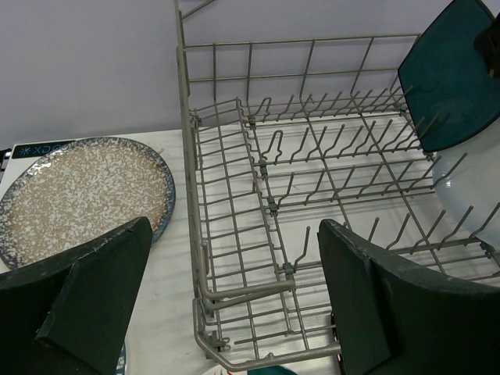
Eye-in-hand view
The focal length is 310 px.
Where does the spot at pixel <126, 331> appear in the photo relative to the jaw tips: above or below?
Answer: below
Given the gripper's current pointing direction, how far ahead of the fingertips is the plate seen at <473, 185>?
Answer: roughly 20.4cm
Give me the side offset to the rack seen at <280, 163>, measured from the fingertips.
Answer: 6.9cm right
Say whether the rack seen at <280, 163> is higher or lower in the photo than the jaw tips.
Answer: higher
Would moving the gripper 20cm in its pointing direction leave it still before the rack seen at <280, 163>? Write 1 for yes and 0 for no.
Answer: 1
